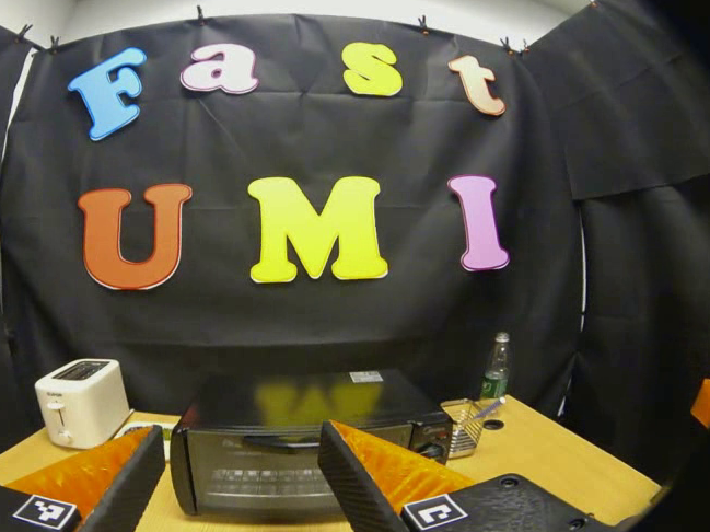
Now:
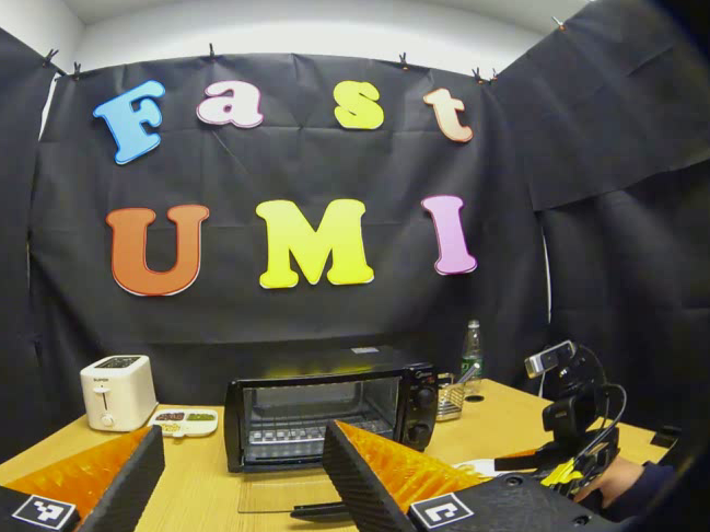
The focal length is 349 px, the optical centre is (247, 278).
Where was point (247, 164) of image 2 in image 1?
[239, 136]
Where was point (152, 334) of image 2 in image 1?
[128, 333]
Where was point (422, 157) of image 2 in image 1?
[448, 130]
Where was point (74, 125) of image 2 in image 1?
[49, 101]
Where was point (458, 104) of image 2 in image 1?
[488, 74]
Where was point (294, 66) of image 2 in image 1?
[296, 27]
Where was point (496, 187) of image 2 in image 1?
[531, 170]
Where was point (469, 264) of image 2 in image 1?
[501, 259]
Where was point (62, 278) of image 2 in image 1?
[33, 271]
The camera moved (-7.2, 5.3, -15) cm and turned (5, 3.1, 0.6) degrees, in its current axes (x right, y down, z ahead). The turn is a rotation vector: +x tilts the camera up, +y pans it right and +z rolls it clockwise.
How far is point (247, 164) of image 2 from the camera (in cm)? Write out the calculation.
In image 1: (239, 136)
Lens distortion: too large to triangulate
Depth by eye ≈ 102.8 cm
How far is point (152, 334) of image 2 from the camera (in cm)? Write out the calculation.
In image 1: (128, 333)
Lens distortion: too large to triangulate
Depth by eye ≈ 94.5 cm
